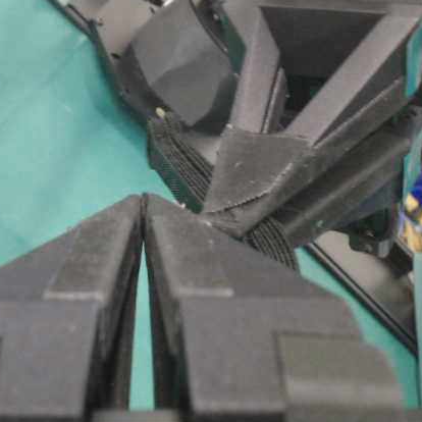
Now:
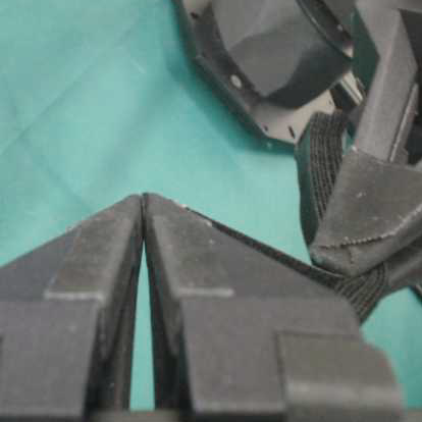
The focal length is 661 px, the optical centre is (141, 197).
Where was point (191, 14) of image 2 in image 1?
[112, 55]
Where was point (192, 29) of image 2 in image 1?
[114, 68]
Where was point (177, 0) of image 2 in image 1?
[98, 43]
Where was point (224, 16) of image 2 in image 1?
[145, 54]
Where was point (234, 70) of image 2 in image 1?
[159, 103]
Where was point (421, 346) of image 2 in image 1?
hidden
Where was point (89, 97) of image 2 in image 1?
[16, 136]
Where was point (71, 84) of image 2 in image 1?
out of view
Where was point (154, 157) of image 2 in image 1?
[86, 189]
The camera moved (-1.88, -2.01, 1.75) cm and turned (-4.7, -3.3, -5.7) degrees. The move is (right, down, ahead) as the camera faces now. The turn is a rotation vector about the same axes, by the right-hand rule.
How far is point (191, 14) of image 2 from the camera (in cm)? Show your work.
Match in image 1: (112, 55)
Lens distortion: small
Without the rotation = (112, 55) rotated by (4.7, 3.3, 5.7) degrees = (167, -3)
Parallax in x = 167 - 191 = -24 px
Pixels from centre = 167 - 141 = 26 px
Depth = (focal length * move right - pixels from centre * move ahead) / parallax = (661 * (-1.88) - 26 * 1.75) / (-24) = (-1242.68 - 45.5) / (-24) = -1288.18 / (-24) = 53.7 cm
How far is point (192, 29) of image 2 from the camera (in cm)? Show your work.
Match in image 1: (114, 68)
Lens distortion: small
Without the rotation = (114, 68) rotated by (4.7, 3.3, 5.7) degrees = (168, 11)
Parallax in x = 168 - 192 = -24 px
Pixels from centre = 168 - 141 = 27 px
Depth = (focal length * move right - pixels from centre * move ahead) / parallax = (661 * (-1.88) - 27 * 1.75) / (-24) = (-1242.68 - 47.25) / (-24) = -1289.93 / (-24) = 53.7 cm
